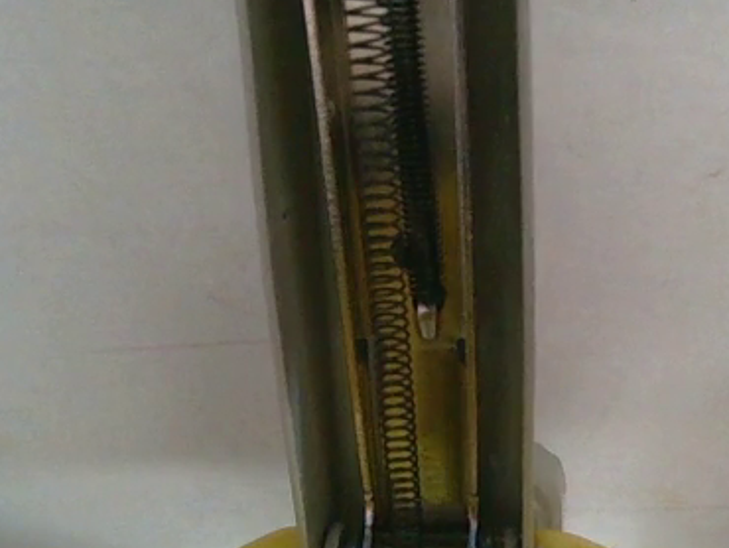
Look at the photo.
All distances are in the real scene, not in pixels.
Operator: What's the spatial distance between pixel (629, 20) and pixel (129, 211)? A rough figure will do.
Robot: 7 cm
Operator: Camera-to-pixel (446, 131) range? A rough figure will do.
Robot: 7 cm
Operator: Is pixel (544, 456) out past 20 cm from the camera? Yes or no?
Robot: No
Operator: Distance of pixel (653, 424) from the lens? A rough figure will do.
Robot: 11 cm
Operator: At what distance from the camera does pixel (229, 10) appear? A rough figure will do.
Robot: 10 cm
